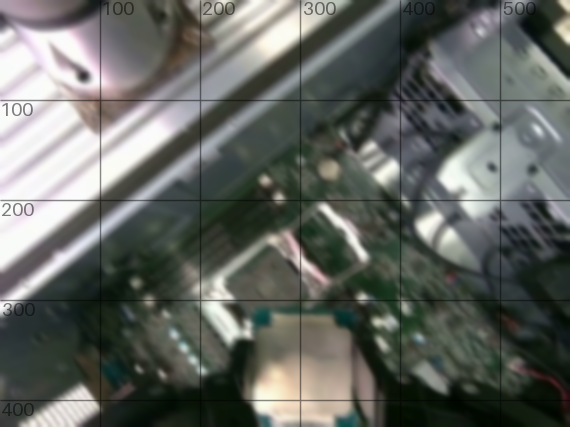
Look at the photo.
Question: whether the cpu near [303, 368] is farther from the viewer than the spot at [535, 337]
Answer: no

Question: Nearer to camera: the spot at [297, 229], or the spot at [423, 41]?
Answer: the spot at [423, 41]

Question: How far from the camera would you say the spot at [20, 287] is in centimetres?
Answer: 18.3 centimeters

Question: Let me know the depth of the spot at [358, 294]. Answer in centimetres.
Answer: 30.7 centimeters

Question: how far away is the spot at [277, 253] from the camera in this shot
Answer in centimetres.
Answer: 32.6 centimeters

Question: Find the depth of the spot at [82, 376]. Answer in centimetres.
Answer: 29.1 centimeters

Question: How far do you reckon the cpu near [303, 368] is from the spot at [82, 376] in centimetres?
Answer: 23.5 centimeters

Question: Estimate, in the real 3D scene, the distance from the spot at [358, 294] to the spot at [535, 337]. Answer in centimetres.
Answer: 17.5 centimeters

